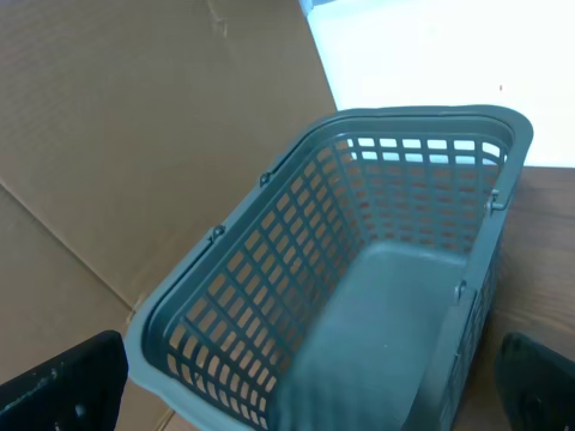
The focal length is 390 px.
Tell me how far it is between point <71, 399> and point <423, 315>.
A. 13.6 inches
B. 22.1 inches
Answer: B
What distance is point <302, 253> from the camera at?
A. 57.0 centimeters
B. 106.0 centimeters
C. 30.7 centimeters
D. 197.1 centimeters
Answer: A
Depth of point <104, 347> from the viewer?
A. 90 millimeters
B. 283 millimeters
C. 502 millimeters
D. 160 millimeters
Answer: A
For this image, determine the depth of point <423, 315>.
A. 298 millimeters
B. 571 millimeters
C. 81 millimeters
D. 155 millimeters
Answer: B
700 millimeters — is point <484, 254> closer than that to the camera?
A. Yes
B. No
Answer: A
